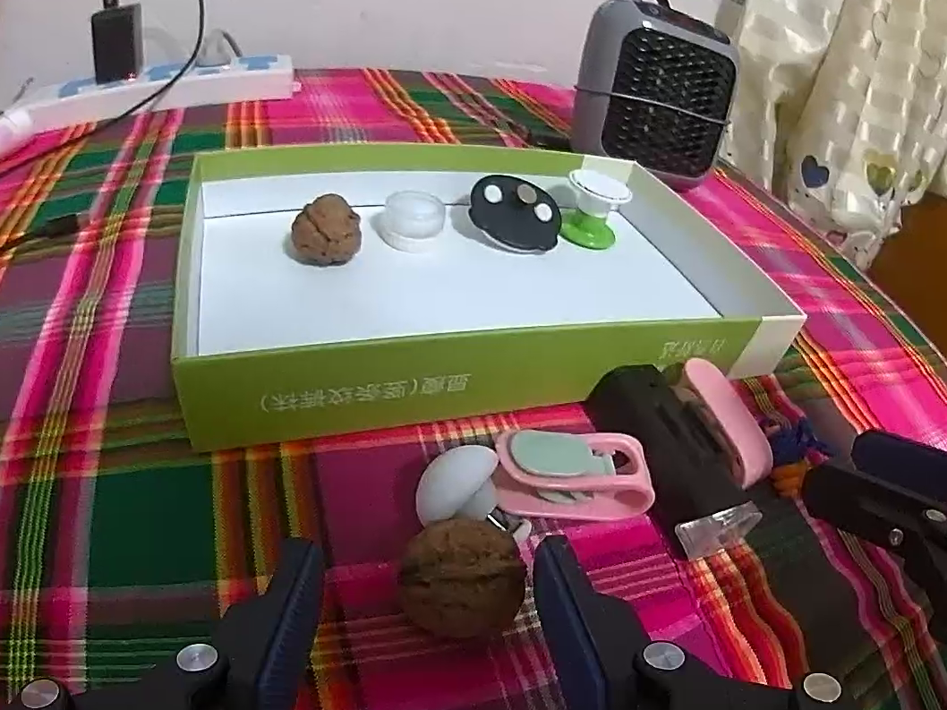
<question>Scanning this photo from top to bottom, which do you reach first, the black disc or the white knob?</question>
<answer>the black disc</answer>
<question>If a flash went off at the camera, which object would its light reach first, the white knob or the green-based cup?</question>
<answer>the white knob</answer>
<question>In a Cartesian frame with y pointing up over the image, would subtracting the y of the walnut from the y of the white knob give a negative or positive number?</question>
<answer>negative</answer>
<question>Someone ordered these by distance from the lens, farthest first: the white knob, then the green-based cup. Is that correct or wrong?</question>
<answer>wrong</answer>
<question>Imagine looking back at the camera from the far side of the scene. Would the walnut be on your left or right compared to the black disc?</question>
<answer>right</answer>
